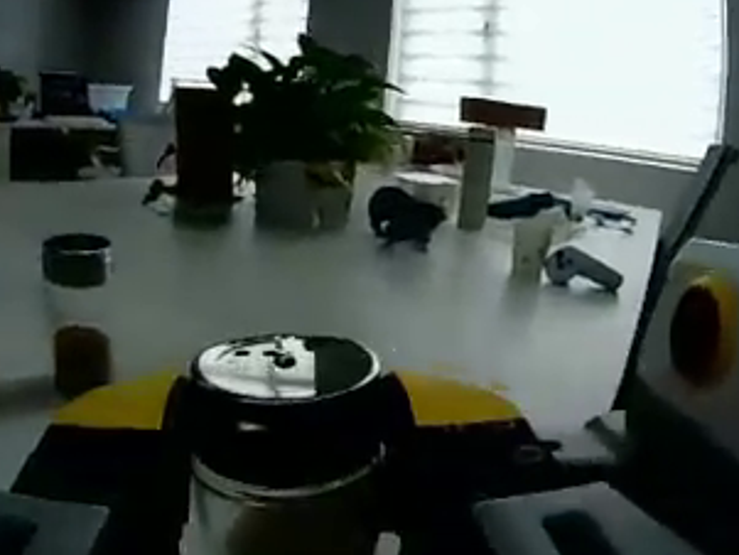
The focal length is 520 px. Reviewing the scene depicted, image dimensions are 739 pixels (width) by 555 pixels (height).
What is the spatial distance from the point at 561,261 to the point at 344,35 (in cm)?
233.4

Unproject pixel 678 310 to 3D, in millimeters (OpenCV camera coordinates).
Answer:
(81, 13, 118)

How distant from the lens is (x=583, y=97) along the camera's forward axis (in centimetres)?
206.6

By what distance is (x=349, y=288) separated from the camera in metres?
0.693

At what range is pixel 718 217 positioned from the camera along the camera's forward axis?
174.4 centimetres

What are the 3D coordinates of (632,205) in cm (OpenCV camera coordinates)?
(114.7, -24.7, 202.9)

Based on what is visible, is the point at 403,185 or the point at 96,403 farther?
the point at 403,185

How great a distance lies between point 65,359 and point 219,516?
0.965 feet

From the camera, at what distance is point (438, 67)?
244.7 centimetres

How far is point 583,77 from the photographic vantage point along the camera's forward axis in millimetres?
2039

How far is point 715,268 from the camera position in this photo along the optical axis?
0.107m

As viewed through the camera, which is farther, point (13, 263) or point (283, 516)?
point (13, 263)

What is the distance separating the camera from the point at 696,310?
110 millimetres

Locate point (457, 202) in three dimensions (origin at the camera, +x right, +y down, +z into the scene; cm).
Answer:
(20.9, -17.0, 119.9)

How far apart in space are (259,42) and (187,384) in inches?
136.86

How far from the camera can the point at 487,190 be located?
1.093 metres

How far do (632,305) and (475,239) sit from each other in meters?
0.397

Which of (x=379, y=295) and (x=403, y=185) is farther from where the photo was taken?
(x=403, y=185)

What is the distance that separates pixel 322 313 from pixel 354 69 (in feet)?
1.712

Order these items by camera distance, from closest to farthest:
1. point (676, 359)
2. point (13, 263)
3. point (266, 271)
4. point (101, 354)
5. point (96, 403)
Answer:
1. point (96, 403)
2. point (676, 359)
3. point (101, 354)
4. point (13, 263)
5. point (266, 271)

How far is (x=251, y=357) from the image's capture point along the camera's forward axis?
11.4cm

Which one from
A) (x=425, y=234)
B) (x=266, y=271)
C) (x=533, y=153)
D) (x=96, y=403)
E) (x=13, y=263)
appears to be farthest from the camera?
(x=533, y=153)

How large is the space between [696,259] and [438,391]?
0.075m
